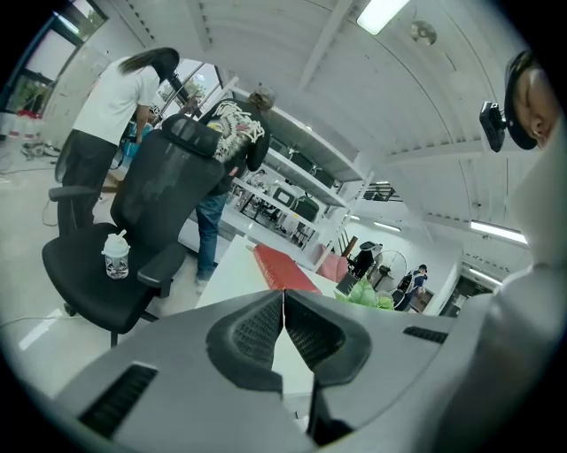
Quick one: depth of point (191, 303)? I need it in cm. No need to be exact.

98 cm

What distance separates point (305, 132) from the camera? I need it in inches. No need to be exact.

52 in

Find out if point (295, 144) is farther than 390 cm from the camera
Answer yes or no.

no

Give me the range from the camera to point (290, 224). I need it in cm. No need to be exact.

565 cm

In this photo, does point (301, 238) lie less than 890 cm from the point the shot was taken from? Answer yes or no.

yes

